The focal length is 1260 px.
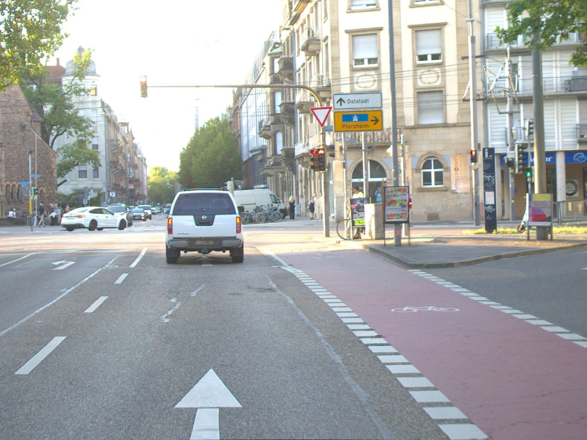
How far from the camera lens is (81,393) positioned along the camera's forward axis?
9599 millimetres

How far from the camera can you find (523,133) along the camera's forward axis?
7243 cm

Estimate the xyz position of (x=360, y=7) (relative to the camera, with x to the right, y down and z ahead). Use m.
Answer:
(4.06, -12.70, 75.78)

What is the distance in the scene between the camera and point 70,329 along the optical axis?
14.1 m

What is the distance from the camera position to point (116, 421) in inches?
332

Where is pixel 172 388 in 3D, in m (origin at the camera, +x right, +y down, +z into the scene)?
(-0.95, 1.31, 9.82)

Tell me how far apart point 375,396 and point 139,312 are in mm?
7266

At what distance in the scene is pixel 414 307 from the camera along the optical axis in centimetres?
1645

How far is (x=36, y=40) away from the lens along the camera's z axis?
43259 mm

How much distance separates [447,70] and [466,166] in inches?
227

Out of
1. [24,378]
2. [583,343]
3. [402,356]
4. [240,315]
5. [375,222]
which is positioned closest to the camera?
[24,378]

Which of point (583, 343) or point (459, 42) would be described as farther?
point (459, 42)

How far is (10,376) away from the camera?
10.6 metres

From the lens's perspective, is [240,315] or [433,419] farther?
[240,315]

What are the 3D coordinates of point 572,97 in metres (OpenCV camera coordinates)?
(15.94, -6.97, 71.95)

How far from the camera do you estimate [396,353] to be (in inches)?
468

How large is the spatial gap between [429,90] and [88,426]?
67832 millimetres

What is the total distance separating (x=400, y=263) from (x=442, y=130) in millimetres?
49432

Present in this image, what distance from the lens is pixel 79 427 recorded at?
815 cm

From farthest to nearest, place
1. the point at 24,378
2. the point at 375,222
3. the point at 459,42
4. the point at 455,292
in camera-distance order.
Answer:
the point at 459,42 > the point at 375,222 > the point at 455,292 > the point at 24,378

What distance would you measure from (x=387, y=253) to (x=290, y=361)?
60.1ft

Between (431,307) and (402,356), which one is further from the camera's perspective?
(431,307)

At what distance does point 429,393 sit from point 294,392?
103 cm
